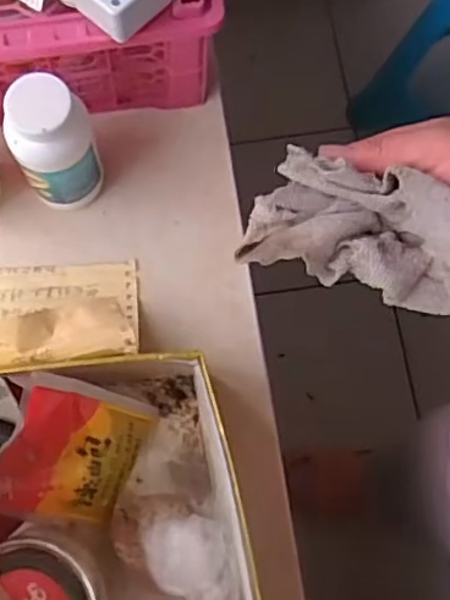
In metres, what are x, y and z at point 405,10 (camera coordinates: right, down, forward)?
(0.377, -0.609, 1.437)

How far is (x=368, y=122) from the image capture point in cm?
126.6

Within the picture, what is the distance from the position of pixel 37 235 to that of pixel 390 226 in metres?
0.252

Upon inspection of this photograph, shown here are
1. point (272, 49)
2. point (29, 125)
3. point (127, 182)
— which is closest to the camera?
point (29, 125)

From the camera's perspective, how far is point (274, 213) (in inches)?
13.45

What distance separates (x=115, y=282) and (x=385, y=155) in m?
0.216

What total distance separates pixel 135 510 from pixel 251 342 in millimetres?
133

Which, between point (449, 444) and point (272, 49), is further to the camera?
point (272, 49)

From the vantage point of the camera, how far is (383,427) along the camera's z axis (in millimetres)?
1219

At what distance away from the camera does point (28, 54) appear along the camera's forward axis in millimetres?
400

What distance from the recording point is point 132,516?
42.1cm

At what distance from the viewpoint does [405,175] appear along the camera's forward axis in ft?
1.067

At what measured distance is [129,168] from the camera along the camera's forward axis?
1.607 feet

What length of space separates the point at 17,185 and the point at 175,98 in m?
0.134

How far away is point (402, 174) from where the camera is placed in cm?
32.5

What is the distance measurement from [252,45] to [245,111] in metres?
0.146

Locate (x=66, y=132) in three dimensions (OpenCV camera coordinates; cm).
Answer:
(-9.3, -9.8, 39.0)

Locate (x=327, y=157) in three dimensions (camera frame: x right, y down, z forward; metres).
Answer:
(0.051, -0.073, 0.346)

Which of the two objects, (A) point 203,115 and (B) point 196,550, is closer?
(B) point 196,550

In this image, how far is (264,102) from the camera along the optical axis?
1506mm

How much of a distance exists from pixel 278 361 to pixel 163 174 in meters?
0.767

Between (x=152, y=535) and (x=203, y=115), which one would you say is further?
(x=203, y=115)

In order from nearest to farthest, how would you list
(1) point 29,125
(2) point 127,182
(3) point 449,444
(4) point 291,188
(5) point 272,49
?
1. (4) point 291,188
2. (1) point 29,125
3. (2) point 127,182
4. (3) point 449,444
5. (5) point 272,49
